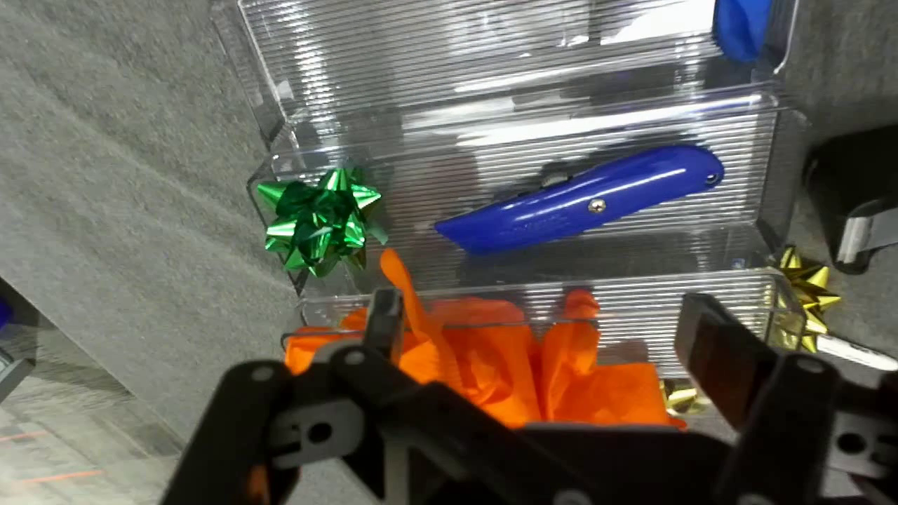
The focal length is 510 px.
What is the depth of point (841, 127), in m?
0.27
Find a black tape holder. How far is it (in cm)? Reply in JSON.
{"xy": [841, 183], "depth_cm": 24.5}
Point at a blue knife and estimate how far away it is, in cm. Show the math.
Position in the image: (582, 200)
Endpoints: (456, 244), (716, 157)
Span in pixels = √((716 − 456)² + (244 − 157)²) = 274 px
True span ≈ 13.0 cm
Depth = focal length × true span / span in pixels = 510 × 13.0 / 274 = 24.2 cm
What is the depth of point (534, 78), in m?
0.27
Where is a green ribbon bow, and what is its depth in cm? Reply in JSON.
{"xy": [319, 228], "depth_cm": 26.8}
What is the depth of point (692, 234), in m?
0.26
